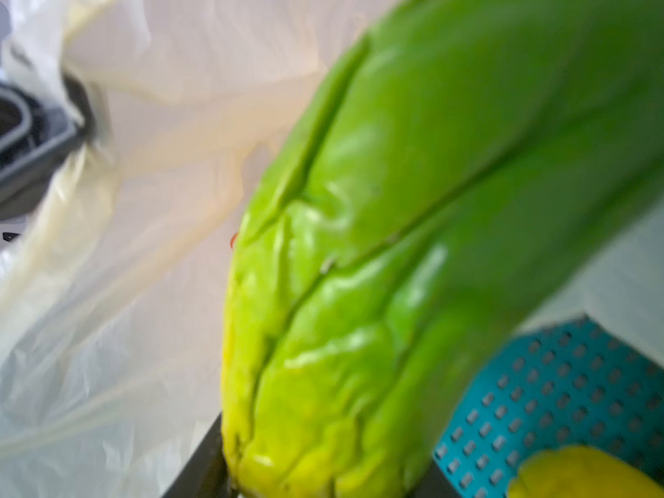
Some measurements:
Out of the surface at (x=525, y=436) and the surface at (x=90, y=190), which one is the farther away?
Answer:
The surface at (x=525, y=436)
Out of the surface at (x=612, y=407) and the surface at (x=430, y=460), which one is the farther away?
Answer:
The surface at (x=612, y=407)
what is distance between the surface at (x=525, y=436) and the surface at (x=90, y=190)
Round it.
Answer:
10 in
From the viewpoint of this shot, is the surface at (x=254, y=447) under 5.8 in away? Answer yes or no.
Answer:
Yes
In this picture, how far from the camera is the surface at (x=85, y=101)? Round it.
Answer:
2 in
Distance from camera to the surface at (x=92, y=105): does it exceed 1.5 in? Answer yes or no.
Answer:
Yes
